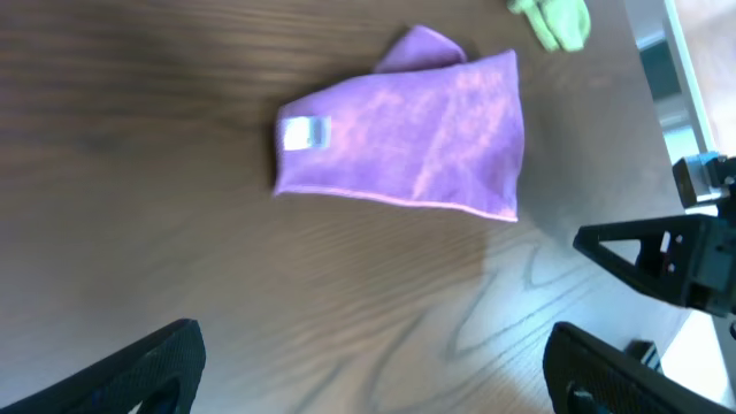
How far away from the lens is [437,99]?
309 millimetres

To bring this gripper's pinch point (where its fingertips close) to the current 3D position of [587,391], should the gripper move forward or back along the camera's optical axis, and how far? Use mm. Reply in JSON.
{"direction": "back", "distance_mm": 17}

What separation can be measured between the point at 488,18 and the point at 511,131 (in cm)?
16.2

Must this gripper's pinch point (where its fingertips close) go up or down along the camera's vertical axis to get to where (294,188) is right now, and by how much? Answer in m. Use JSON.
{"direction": "up", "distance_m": 0.048}

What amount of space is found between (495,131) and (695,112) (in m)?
0.92

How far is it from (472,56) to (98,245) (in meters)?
0.40

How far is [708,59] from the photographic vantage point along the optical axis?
103.0 cm

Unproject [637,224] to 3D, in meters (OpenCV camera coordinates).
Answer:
(0.207, 0.013, 0.287)

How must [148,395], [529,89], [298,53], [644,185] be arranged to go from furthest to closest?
[644,185] > [529,89] > [298,53] > [148,395]

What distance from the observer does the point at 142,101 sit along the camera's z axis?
0.740 ft

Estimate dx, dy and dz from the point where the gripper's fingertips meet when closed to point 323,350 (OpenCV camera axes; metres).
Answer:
(-0.033, 0.069, 0.175)

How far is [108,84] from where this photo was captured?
0.712 feet

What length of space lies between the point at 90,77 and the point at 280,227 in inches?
5.56

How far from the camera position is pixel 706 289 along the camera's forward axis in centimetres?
26.4

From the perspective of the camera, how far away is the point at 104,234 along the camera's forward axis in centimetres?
20.5

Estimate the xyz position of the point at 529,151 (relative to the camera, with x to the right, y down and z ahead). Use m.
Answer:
(0.198, -0.071, 0.464)

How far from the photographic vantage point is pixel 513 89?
0.38 meters

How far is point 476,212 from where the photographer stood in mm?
386

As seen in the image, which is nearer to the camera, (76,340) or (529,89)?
(76,340)

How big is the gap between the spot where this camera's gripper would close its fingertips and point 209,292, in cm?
17.0

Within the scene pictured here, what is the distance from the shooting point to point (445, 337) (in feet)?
1.12

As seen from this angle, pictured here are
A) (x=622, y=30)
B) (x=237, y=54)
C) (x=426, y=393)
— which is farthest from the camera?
(x=622, y=30)

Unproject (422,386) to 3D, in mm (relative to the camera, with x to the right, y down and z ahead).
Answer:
(44, 153, 318)

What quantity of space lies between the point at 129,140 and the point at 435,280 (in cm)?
25.9

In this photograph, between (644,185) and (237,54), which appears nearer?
(237,54)

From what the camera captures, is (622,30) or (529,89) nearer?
(529,89)

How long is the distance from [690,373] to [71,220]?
2.990 feet
